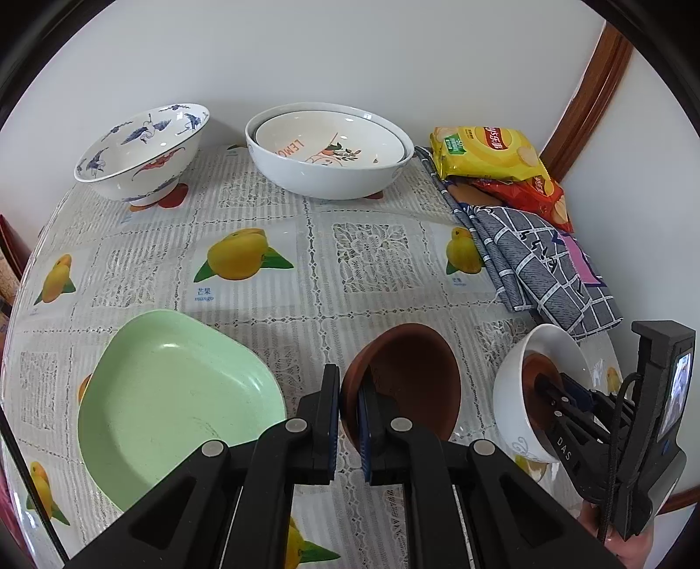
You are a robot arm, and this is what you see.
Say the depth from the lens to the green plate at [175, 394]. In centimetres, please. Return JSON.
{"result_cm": 15.2}
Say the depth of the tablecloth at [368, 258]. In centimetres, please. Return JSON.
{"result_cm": 25.7}
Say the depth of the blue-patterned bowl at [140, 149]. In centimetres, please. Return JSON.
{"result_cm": 24.6}
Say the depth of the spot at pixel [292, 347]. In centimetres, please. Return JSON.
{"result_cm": 20.0}
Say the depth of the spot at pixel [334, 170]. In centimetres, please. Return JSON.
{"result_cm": 21.8}
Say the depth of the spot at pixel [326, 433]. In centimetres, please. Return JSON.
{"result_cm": 7.2}
